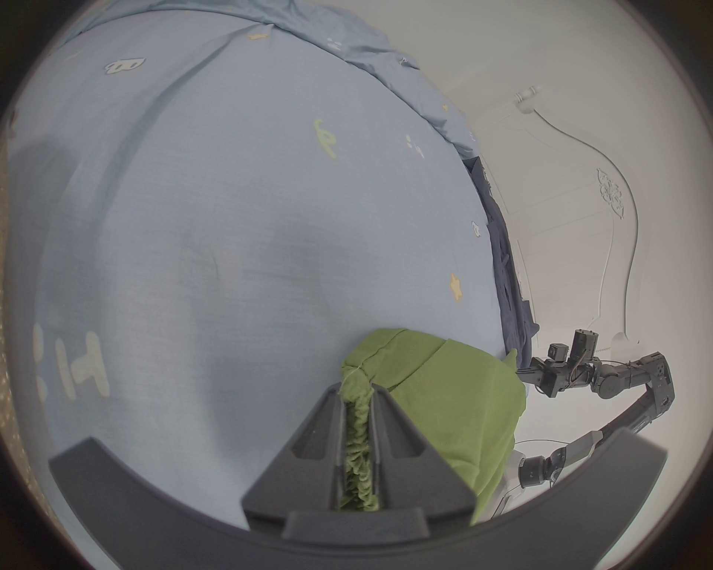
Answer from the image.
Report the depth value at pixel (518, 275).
70.2 cm
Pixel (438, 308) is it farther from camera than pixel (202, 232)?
Yes
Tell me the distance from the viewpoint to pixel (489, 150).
77.7 cm
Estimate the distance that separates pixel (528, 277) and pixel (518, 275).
5.0 cm
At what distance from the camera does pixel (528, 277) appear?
67.4 cm
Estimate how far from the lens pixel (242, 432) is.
7.0 cm
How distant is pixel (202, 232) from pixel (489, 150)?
126.9 cm
